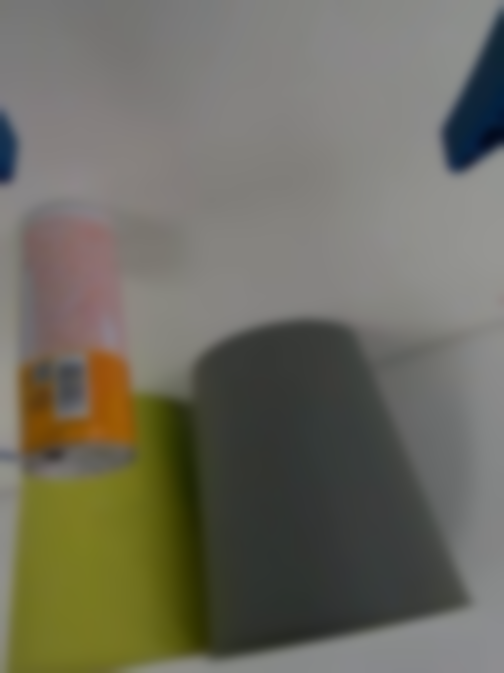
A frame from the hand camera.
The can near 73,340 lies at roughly 26 centimeters from the camera.
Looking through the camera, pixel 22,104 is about 23 centimeters away.
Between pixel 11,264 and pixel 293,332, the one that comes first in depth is pixel 11,264.
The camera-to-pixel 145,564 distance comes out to 47 centimeters.
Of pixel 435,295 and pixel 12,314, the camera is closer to pixel 12,314.
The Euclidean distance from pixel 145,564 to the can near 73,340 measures 28 centimeters.
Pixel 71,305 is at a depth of 27 centimeters.
